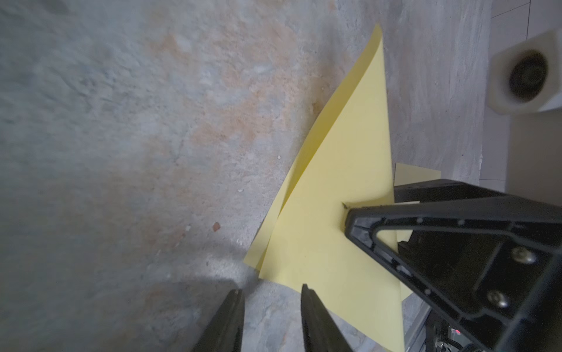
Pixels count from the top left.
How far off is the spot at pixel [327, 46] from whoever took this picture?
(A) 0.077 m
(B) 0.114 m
(B) 0.114 m

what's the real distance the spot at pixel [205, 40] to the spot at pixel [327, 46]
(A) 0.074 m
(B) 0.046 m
(A) 0.074 m

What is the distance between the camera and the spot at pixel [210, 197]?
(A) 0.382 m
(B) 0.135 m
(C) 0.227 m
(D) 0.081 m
(D) 0.081 m

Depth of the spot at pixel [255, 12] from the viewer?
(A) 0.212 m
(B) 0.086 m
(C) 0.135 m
(B) 0.086 m

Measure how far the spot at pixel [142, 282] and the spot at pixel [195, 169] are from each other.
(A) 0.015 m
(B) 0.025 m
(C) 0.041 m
(C) 0.041 m

